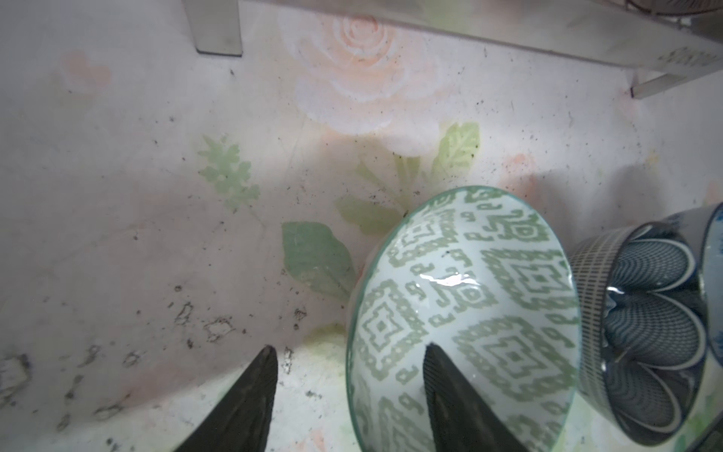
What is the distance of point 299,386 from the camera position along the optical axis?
0.426 ft

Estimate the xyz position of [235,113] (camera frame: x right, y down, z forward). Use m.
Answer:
(-0.058, -0.049, 0.126)

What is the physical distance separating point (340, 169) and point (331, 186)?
1.1cm

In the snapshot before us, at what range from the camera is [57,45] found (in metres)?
0.104

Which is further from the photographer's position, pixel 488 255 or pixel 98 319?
pixel 488 255

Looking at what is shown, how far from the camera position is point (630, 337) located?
0.179 metres

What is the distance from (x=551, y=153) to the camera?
0.208 metres

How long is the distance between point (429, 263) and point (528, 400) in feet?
0.249

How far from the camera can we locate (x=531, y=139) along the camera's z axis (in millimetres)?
200

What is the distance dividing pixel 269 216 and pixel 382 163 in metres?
0.072

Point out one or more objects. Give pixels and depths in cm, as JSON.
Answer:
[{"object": "green bowl", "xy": [469, 292], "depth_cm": 15.1}]

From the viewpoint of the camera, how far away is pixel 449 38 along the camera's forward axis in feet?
0.576

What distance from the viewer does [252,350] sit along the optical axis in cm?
12.2

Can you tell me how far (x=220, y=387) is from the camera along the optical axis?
116 millimetres

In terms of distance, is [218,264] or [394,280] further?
[394,280]

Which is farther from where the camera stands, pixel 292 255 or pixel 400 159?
pixel 400 159

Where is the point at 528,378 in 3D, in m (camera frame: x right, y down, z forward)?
(0.089, 0.076, 0.128)

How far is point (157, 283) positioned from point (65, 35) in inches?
4.07
